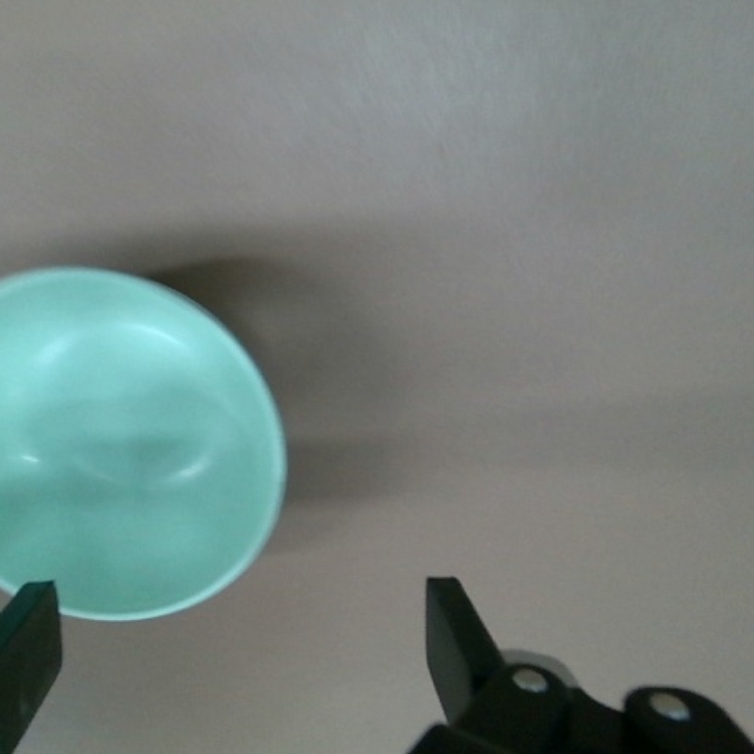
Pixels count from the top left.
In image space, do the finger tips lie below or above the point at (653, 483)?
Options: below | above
below
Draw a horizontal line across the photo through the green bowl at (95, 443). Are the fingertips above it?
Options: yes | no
no
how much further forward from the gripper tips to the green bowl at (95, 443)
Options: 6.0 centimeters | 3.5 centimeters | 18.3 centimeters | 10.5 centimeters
10.5 centimeters
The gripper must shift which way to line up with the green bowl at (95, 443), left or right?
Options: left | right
left
